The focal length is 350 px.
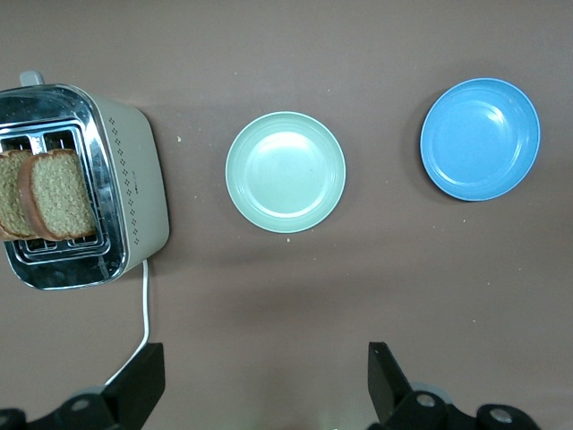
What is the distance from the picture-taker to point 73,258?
432 mm

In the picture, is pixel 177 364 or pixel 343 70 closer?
pixel 343 70

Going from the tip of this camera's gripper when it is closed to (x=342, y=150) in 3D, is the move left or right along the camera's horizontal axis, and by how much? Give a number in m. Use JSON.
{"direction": "right", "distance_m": 0.101}

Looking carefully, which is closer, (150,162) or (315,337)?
(150,162)

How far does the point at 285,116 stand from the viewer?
56.4cm

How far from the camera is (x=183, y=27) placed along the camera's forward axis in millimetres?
558

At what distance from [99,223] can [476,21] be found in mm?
643

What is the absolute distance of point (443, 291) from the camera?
0.634 m

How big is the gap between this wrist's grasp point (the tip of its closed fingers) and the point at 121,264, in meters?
0.342

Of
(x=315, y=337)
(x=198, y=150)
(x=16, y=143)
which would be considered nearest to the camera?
(x=16, y=143)

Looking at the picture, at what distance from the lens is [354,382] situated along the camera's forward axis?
66.4cm

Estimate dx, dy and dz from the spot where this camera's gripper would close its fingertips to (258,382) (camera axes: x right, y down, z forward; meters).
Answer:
(-0.049, 0.253, 0.499)

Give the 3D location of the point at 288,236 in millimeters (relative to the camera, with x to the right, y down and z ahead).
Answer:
(-1, 32, 617)

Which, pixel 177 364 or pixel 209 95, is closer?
pixel 209 95

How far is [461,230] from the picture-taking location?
0.615 metres

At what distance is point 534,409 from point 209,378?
635mm

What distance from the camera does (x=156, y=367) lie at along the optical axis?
5.61 inches

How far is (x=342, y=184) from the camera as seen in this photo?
579 millimetres

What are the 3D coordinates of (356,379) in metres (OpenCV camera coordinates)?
(0.129, 0.308, 0.663)

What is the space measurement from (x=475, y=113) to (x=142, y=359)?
0.618 metres

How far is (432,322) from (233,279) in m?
0.379

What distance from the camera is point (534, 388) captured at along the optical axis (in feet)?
2.183

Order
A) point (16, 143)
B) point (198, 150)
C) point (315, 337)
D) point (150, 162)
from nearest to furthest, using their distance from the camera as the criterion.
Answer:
point (16, 143) → point (150, 162) → point (198, 150) → point (315, 337)

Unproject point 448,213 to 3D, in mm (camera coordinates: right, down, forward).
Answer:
(280, -9, 609)

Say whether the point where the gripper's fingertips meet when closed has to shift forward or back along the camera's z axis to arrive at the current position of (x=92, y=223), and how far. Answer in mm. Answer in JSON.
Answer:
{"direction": "forward", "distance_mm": 274}

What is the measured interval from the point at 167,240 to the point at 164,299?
112 mm

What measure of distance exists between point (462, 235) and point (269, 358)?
16.54 inches
